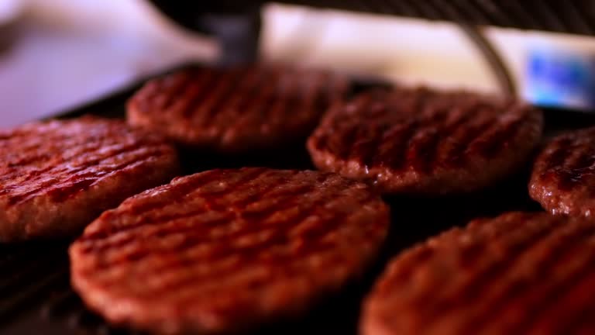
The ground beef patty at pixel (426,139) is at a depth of 38 cm.
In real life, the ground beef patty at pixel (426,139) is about 10 cm long.
